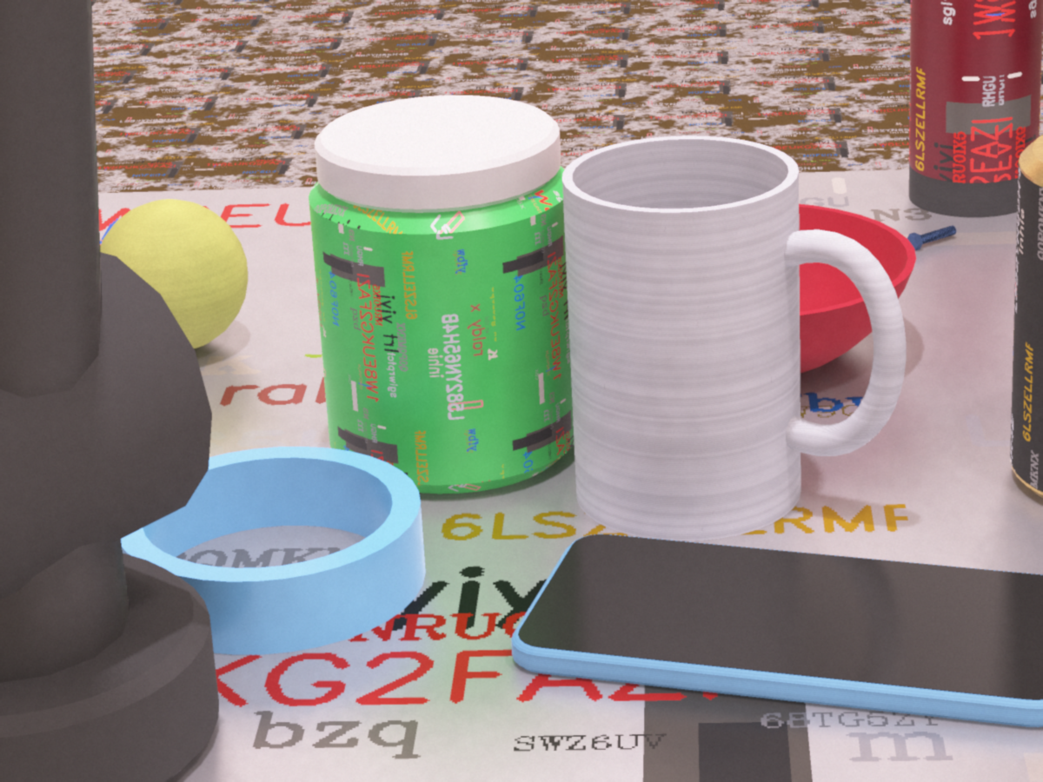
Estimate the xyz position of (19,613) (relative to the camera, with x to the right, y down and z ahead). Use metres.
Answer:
(-0.130, 0.058, 0.672)

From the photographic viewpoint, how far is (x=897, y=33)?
433.6 cm

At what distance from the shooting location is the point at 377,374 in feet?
2.74

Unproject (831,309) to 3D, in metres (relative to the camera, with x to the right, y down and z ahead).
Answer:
(0.105, -0.028, 0.883)

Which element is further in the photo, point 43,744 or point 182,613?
point 182,613

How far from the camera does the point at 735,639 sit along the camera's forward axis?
2.413ft

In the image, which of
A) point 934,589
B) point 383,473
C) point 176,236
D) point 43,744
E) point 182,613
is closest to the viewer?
point 43,744

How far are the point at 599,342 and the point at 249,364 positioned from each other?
8.06 inches

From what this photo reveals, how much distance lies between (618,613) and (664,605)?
0.56 inches

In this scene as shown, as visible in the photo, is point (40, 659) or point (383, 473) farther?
point (383, 473)

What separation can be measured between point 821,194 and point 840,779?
463mm

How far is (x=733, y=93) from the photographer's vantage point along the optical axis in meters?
4.07

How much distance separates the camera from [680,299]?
0.78 meters

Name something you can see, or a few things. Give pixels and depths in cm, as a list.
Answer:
- ball (184, 262): 94.2 cm
- bolt (930, 236): 103.7 cm

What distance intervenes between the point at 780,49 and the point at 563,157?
2.053ft

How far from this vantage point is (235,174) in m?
3.83

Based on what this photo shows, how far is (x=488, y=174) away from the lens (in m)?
0.81

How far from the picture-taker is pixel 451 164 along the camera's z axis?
31.77 inches
